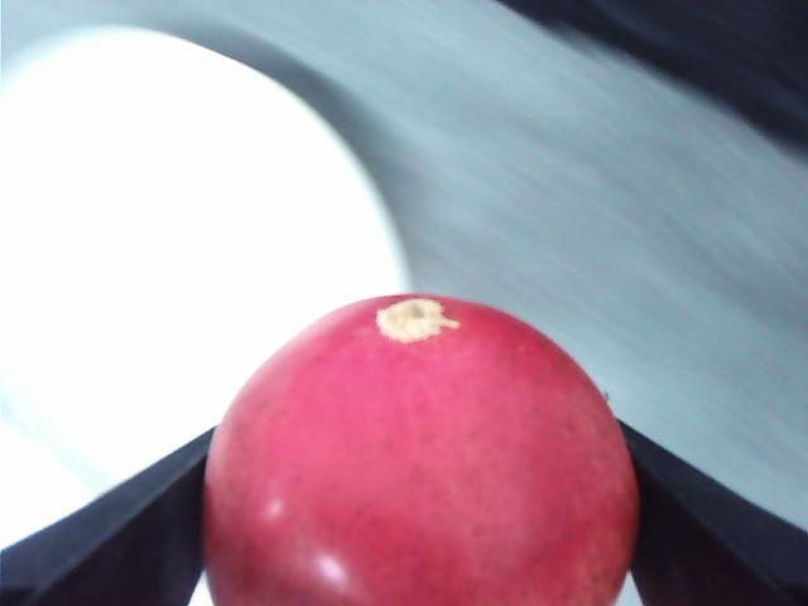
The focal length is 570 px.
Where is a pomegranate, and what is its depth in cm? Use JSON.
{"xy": [419, 455], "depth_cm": 7.2}
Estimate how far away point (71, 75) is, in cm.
22.5
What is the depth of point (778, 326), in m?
0.199
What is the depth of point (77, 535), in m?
0.075
